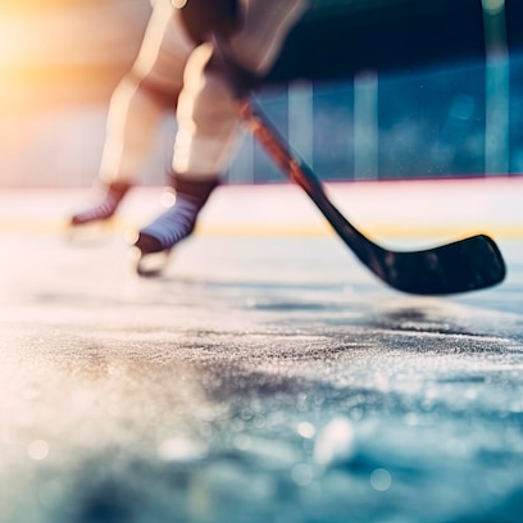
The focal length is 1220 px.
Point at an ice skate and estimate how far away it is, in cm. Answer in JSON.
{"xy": [171, 226], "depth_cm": 308.1}
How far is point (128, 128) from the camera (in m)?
3.374
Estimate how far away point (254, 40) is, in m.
3.055
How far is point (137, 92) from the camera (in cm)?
335.8
